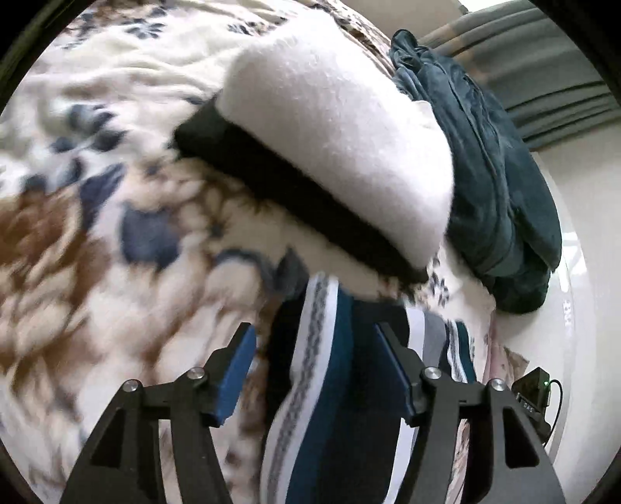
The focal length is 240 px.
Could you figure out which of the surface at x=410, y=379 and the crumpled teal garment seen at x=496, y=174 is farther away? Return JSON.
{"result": "crumpled teal garment seen at x=496, y=174"}
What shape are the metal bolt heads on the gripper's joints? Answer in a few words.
Round
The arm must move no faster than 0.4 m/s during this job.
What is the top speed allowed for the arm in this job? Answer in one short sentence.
The arm may move at up to 0.4 m/s.
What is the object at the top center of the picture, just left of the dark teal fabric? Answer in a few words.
A folded white and black cloth
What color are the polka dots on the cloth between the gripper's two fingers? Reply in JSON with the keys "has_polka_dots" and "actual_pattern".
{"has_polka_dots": false, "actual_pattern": "stripes"}
